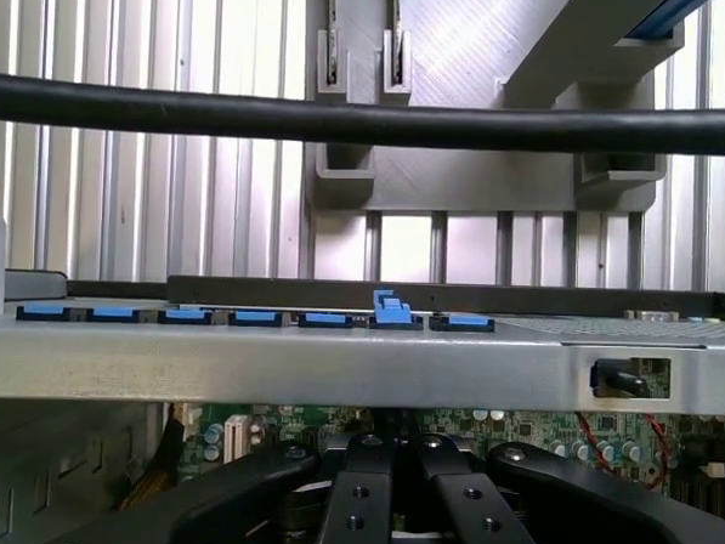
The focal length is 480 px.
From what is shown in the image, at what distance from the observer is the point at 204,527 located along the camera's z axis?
84mm

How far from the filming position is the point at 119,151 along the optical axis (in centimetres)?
28.8

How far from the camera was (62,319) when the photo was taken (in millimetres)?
128

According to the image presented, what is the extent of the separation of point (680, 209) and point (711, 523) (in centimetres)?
26.8

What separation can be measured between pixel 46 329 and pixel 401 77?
21.8cm

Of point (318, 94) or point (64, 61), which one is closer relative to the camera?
point (318, 94)

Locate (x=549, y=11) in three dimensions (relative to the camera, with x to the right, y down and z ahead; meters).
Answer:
(0.113, -0.158, 0.292)

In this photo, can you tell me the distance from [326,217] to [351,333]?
17.6 cm

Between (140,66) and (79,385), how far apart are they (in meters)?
0.244

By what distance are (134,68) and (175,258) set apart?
0.119 meters

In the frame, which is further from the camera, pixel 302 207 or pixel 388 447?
pixel 302 207

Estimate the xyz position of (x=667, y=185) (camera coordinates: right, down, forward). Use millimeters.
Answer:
(187, -53, 296)

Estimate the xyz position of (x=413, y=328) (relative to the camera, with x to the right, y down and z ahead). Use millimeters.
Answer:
(14, 16, 132)

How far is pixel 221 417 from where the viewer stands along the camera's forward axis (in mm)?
261

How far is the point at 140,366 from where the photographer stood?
0.365 ft

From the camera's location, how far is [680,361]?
11.7cm

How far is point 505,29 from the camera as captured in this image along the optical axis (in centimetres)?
29.1

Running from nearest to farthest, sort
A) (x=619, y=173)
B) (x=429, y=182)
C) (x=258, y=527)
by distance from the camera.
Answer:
1. (x=258, y=527)
2. (x=619, y=173)
3. (x=429, y=182)

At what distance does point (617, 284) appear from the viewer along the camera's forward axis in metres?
0.292

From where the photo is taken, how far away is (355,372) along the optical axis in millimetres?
113

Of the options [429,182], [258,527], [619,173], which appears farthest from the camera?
[429,182]

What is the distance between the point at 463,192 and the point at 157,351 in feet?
0.709

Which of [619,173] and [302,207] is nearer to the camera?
[619,173]
